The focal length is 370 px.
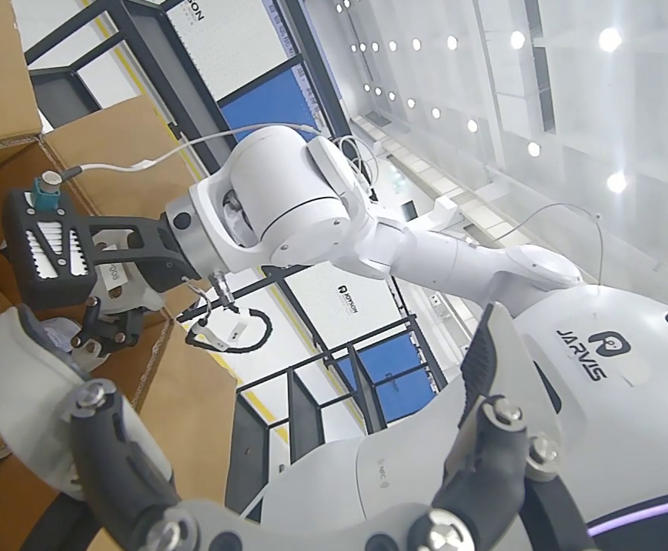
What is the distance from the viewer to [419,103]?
7.362m

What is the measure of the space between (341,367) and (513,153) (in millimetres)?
4748

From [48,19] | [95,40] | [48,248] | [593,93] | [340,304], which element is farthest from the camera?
[593,93]

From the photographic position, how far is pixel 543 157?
5643 mm

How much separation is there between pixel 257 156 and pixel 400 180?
23.689 ft

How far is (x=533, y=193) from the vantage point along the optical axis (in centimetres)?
596.7

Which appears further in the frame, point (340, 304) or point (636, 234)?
point (636, 234)

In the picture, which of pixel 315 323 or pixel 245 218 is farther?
pixel 315 323

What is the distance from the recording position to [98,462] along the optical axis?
6.8 centimetres

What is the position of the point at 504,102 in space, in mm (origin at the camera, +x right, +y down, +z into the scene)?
(2612, -2648, 5846)

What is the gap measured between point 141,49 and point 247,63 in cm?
208.7

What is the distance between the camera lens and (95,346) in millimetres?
270

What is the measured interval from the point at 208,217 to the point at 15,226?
0.119m

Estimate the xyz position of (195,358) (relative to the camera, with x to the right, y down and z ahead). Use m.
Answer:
(-0.165, 0.099, 0.424)

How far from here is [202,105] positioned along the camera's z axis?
1.052 metres

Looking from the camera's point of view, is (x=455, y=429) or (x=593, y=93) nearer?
(x=455, y=429)

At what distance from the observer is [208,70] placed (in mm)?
2552

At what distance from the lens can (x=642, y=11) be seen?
3896mm

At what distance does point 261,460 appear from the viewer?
1779mm

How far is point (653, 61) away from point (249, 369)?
17.512 feet

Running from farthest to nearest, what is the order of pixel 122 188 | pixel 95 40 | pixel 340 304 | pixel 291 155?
pixel 340 304 → pixel 95 40 → pixel 122 188 → pixel 291 155

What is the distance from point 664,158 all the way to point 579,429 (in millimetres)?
5567

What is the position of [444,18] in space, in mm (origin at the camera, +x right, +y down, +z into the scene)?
(1730, -4016, 5897)
